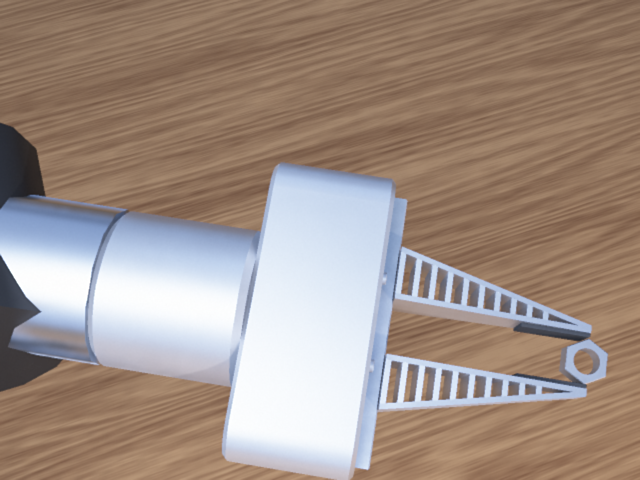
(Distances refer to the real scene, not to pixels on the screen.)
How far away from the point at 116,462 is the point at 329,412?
0.38 meters

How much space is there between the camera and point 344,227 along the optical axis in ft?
0.99

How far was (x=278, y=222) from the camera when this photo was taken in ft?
0.99

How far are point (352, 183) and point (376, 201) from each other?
0.49 inches

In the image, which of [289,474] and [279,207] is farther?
[289,474]

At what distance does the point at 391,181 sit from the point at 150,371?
0.399 feet

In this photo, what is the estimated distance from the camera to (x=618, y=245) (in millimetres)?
697

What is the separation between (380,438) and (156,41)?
465 mm

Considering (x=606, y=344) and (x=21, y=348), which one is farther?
(x=606, y=344)

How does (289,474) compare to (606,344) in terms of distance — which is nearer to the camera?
(289,474)

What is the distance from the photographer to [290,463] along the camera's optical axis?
0.935 ft

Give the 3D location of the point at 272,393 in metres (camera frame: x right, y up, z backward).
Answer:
(-0.017, -0.056, -0.286)

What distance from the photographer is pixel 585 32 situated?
0.82m

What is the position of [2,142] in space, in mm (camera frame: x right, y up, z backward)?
(-133, 41, -327)

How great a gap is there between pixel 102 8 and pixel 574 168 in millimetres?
513

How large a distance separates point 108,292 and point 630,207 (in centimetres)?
56.1

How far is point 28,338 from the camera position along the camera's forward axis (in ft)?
0.99

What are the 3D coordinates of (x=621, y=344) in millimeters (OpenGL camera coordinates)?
(252, -87, -653)

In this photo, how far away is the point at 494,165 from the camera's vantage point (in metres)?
0.74

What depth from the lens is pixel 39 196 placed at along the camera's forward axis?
32.5cm

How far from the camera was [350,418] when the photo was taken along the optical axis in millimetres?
283

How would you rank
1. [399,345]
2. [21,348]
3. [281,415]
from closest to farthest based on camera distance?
[281,415]
[21,348]
[399,345]

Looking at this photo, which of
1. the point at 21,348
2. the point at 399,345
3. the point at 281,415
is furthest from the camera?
the point at 399,345
